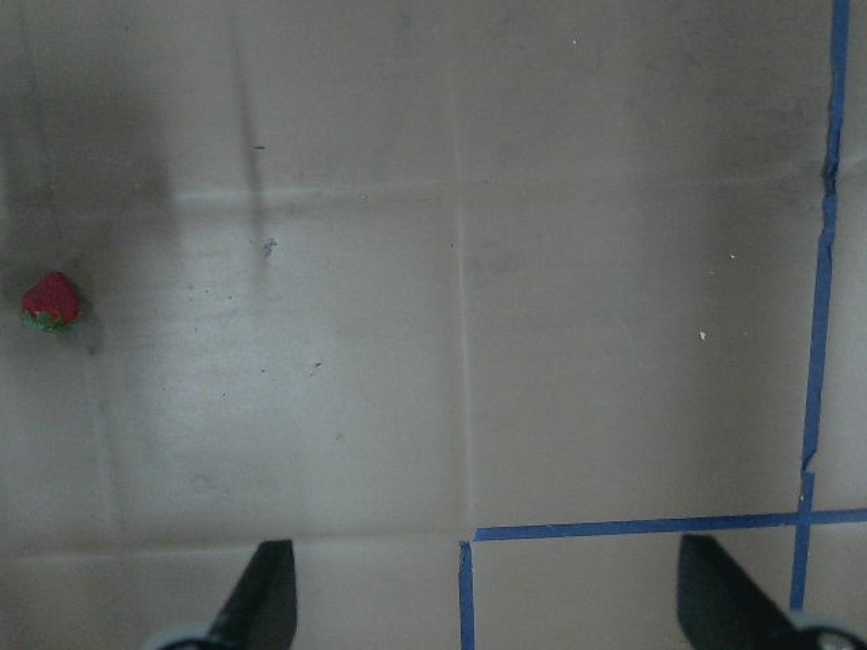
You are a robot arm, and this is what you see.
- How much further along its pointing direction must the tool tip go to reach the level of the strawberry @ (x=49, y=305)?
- 24 centimetres
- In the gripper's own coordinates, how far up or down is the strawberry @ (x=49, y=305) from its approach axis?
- up 5 centimetres
